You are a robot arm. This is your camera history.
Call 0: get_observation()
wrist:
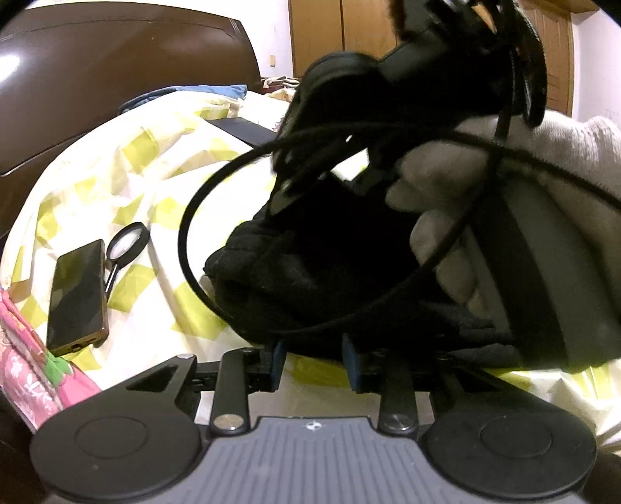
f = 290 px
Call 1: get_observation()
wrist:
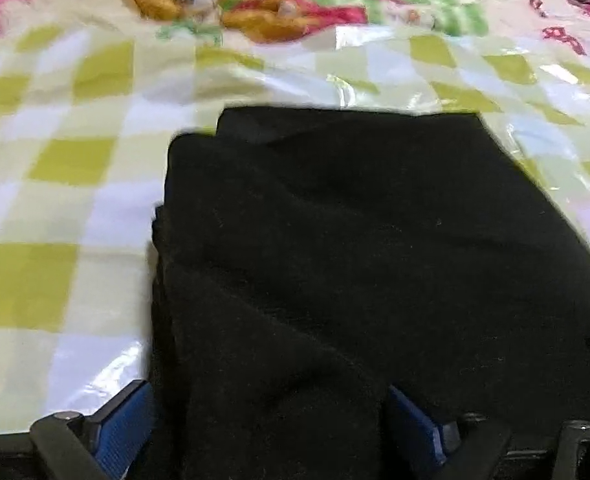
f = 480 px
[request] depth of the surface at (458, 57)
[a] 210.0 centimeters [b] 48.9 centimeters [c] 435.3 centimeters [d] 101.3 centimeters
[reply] [b] 48.9 centimeters
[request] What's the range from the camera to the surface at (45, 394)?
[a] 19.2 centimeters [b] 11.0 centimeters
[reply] [a] 19.2 centimeters
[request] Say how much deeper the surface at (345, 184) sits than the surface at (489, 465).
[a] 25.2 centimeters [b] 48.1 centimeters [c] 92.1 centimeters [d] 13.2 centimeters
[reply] [d] 13.2 centimeters
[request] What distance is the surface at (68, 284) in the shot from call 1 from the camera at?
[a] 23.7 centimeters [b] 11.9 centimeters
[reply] [a] 23.7 centimeters
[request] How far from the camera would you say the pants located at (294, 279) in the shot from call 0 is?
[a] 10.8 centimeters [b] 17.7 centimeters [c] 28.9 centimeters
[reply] [b] 17.7 centimeters
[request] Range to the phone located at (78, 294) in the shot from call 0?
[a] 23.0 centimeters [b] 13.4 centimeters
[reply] [a] 23.0 centimeters
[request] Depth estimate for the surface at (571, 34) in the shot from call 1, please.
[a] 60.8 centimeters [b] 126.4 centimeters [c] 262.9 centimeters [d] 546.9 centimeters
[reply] [a] 60.8 centimeters
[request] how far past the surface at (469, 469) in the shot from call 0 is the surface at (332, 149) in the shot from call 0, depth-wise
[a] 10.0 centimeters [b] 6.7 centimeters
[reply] [a] 10.0 centimeters
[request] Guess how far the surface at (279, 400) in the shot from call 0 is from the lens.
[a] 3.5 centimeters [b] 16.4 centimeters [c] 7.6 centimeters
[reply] [b] 16.4 centimeters
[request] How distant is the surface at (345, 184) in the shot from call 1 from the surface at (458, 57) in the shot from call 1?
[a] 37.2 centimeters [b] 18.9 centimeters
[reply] [a] 37.2 centimeters
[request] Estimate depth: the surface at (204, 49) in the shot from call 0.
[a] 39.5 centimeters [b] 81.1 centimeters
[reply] [b] 81.1 centimeters
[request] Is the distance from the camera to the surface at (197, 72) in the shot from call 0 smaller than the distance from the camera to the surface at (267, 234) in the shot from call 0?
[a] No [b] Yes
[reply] [a] No
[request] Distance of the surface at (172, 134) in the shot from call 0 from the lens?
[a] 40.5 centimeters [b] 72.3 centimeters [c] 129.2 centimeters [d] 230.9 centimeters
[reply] [a] 40.5 centimeters
